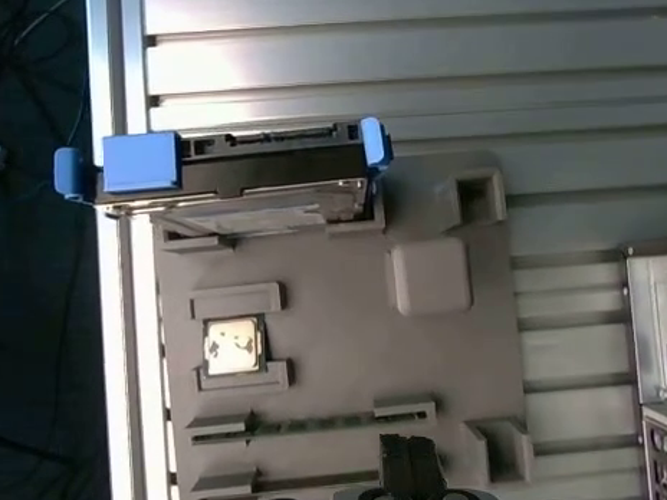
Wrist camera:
Q: Using depth, how far is the surface at (42, 211) from the surface at (334, 424)? Tell me briefly.
A: A string stretched from the surface at (42, 211) to the surface at (334, 424) would measure 105.0 cm.
Q: Using depth, how far is the surface at (262, 252) from the surface at (621, 219)? Tell me briefly.
A: A string stretched from the surface at (262, 252) to the surface at (621, 219) would measure 23.0 cm.
Q: Using depth, how far is the surface at (611, 299) from the surface at (572, 364)? Tell me briefly.
A: A string stretched from the surface at (611, 299) to the surface at (572, 364) would measure 4.9 cm.
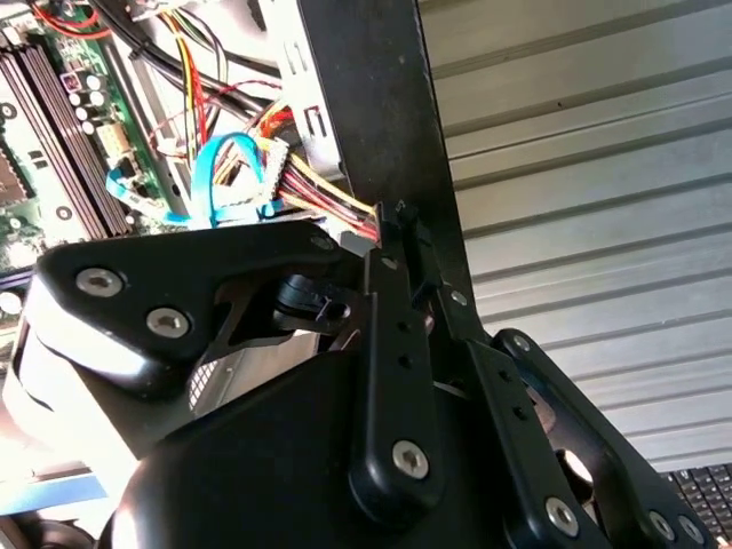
Q: Using depth, how far is the surface at (630, 253) from the surface at (243, 453)? Tell me briefly.
A: A string stretched from the surface at (630, 253) to the surface at (243, 453) would measure 37.1 cm.
Q: Using depth, how far is the surface at (48, 65) from the surface at (711, 185)? Tell me briefly.
A: A string stretched from the surface at (48, 65) to the surface at (711, 185) would measure 46.3 cm.
Q: Using depth, how far is the surface at (627, 189) from the surface at (583, 238)? Tell me briefly.
A: A string stretched from the surface at (627, 189) to the surface at (583, 238) would measure 4.6 cm.
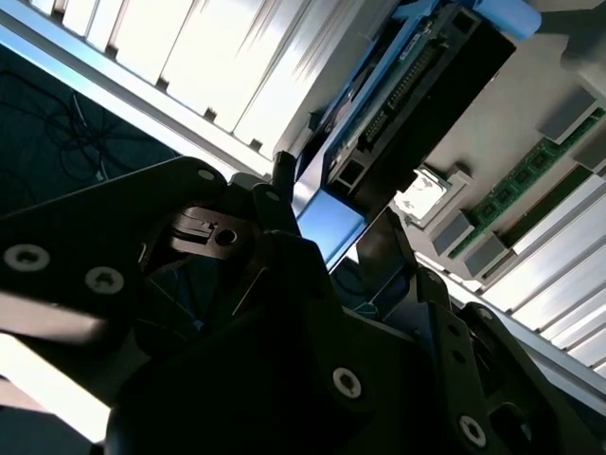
Q: Using depth, how far is the surface at (393, 427) from the surface at (123, 150)? Tell me briefly.
A: A string stretched from the surface at (393, 427) to the surface at (123, 150) would measure 126.5 cm.
Q: Using depth, how far is the surface at (449, 279) from the surface at (455, 334)? Tell me briefly.
A: A string stretched from the surface at (449, 279) to the surface at (455, 334) would measure 26.2 cm.
Q: Using depth, how far is the surface at (281, 61) from the surface at (452, 390)? Tell me briefly.
A: A string stretched from the surface at (281, 61) to the surface at (452, 390) would measure 23.7 cm.
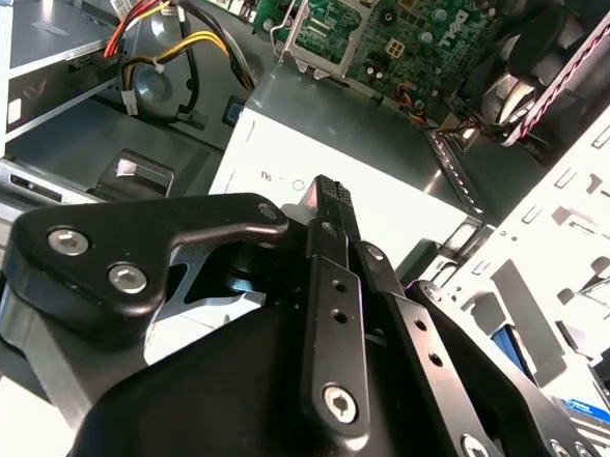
Q: Using depth, how far is the surface at (531, 310) from the surface at (220, 373)? Tell me briefly.
A: A string stretched from the surface at (531, 310) to the surface at (220, 373) would measure 36.5 cm.
Q: Using depth, how far is the surface at (141, 268) from the surface at (192, 211)? Tell me briefly.
A: A string stretched from the surface at (141, 268) to the surface at (192, 211) would measure 2.7 cm.
Q: Using depth, how far is the surface at (278, 258) from the surface at (278, 32)? Tell me briefly.
A: A string stretched from the surface at (278, 258) to the surface at (278, 32) would measure 23.4 cm.
